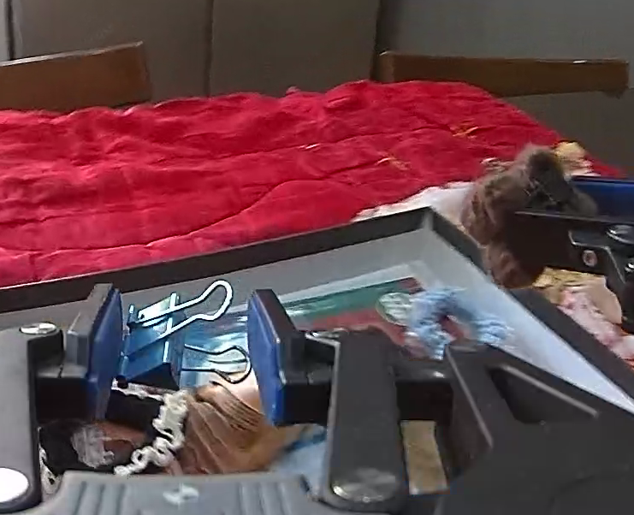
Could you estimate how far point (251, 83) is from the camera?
4.950 ft

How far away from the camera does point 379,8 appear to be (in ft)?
5.169

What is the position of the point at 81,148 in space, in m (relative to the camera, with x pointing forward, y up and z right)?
(0.493, 0.088, -0.193)

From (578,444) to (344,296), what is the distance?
308 mm

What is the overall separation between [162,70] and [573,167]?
3.505 feet

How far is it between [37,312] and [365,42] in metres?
1.460

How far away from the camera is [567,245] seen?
0.679ft

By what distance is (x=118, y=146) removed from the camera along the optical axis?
50.7 centimetres

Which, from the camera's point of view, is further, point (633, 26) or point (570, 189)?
point (633, 26)

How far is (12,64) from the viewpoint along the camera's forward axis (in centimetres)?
62.9

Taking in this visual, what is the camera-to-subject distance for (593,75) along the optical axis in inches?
37.12

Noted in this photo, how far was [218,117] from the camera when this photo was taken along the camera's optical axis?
57.6 centimetres

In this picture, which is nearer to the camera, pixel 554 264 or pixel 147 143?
pixel 554 264

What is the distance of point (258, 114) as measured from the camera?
59.2 centimetres

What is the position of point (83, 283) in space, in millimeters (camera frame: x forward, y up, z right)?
(308, -15, -117)

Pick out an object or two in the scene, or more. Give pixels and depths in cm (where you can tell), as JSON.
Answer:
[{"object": "black-and-white scrunchie", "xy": [103, 440], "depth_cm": 26.1}, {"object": "light blue scrunchie", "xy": [456, 323], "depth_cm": 36.2}, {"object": "red quilted cloth", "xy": [53, 187], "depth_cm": 43.3}, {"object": "black shallow box", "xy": [370, 233], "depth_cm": 39.9}, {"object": "brown clip", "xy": [502, 212], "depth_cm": 22.6}, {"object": "blue binder clip", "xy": [168, 345]}]

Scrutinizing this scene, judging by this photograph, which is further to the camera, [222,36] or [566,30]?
[222,36]

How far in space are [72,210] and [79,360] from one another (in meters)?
0.346
